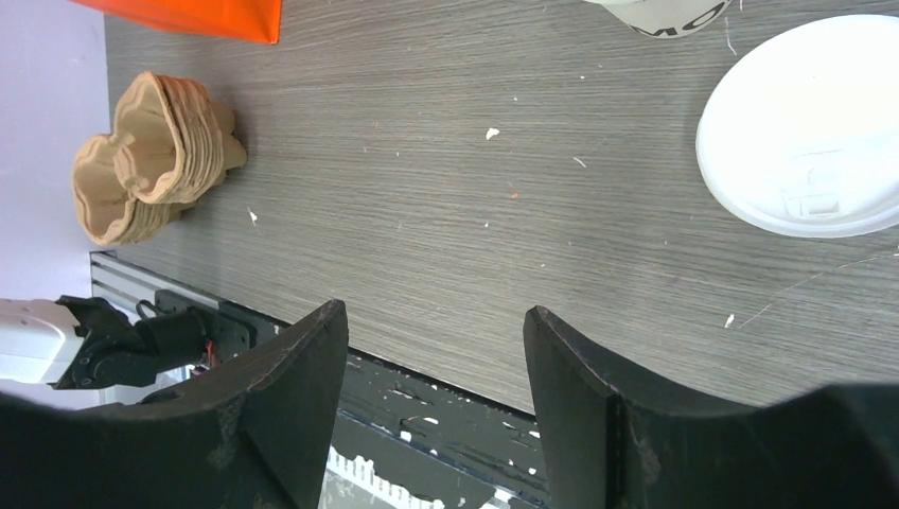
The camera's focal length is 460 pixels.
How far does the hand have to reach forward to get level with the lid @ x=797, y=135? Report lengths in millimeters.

roughly 90 mm

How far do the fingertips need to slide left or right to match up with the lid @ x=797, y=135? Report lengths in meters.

right by 0.161 m

